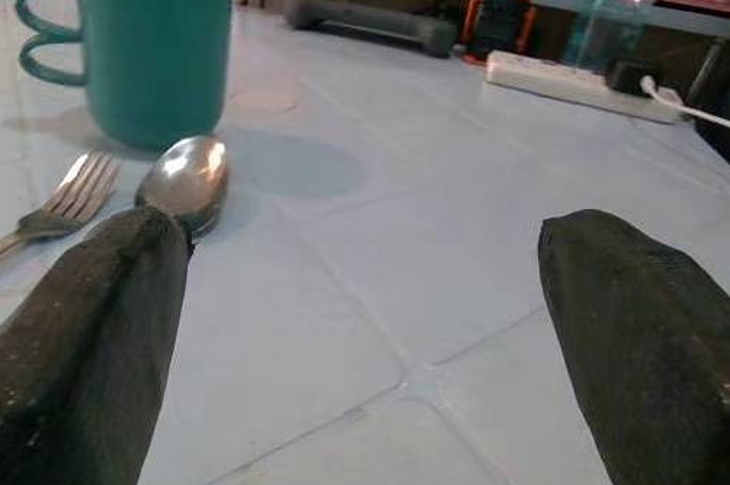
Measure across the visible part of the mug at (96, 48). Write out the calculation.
True size ≈ 10.3 cm
Edges: (26, 42), (227, 60)
Apparent size = sqrt((227 - 26)^2 + (60 - 42)^2) = 202 px
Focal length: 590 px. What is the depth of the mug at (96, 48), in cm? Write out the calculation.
Depth = focal length * true size / apparent size = 590 * 10.3 / 202 = 30.1 cm
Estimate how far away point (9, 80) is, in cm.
39.6
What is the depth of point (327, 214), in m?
0.295
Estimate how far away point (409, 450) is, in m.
0.174
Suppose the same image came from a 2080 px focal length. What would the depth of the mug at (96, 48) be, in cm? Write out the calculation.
Depth = focal length * true size / apparent size = 2080 * 10.3 / 202 = 106.1 cm
